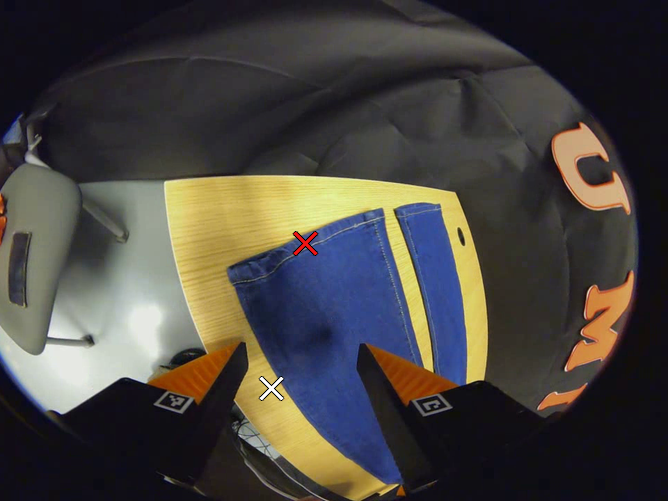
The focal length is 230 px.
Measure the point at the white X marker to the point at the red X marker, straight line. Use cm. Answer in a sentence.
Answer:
The distance separating the point at the white X marker and the point at the red X marker is roughly 14.5 centimetres.
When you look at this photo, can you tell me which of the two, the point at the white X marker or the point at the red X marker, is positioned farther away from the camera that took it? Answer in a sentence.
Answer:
Out of the point at the white X marker and the point at the red X marker, the one further from the camera is the point at the red X marker.
